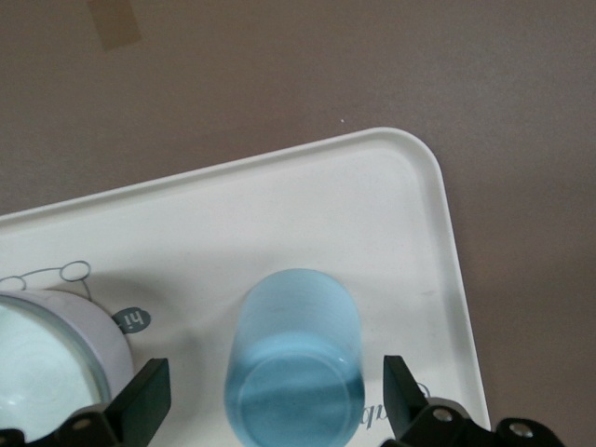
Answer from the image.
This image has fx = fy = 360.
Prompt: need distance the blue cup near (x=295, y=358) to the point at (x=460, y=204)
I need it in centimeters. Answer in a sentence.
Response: The distance is about 14.3 centimeters.

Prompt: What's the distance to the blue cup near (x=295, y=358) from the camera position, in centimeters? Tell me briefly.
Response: Estimated at 13.4 centimeters.

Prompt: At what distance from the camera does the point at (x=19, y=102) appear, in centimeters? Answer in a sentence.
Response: It's about 21.0 centimeters away.

